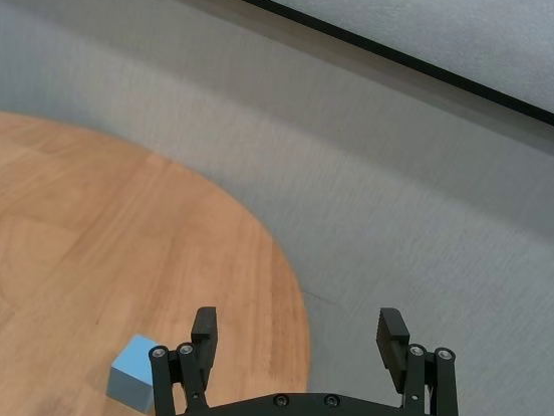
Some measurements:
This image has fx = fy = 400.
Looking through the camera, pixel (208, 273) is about 396 millimetres away.
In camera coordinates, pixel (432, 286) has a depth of 566 millimetres.
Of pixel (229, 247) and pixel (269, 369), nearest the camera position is pixel (269, 369).
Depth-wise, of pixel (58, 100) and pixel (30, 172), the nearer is pixel (30, 172).
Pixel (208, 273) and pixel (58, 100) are 412 millimetres apart.
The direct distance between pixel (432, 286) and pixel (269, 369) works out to 337 millimetres.
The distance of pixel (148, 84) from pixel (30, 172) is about 203 millimetres.
